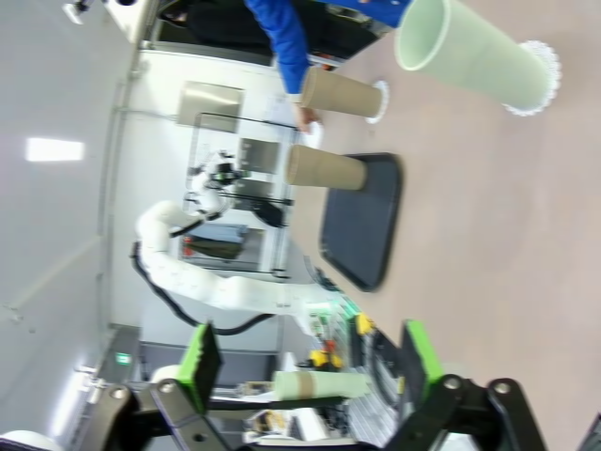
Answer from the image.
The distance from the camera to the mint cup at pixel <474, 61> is 0.25 m.
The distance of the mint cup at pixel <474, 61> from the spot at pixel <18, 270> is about 2.74 m.
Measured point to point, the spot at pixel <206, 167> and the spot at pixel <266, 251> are 3.13 m apart.
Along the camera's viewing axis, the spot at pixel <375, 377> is 0.82 m out.
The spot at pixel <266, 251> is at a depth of 4.38 m.
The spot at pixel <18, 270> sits 1.85 m from the camera.
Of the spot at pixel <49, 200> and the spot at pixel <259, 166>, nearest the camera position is the spot at pixel <49, 200>.
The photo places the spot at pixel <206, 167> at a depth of 1.29 m.
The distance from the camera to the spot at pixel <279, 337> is 4.66 m.
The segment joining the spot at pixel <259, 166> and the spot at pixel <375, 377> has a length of 3.64 m.
